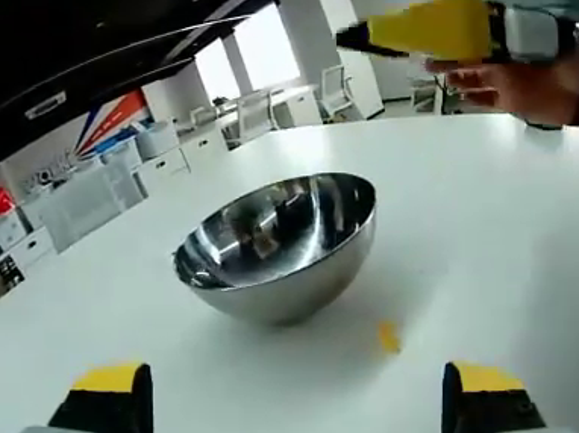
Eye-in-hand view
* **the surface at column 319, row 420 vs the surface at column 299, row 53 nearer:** The surface at column 319, row 420
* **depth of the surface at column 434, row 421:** 15.9 cm
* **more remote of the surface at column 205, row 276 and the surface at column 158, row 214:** The surface at column 158, row 214
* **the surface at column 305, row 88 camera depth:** 332.6 cm
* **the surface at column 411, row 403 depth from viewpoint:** 17.9 cm
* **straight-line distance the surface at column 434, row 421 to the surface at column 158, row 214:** 81.1 cm
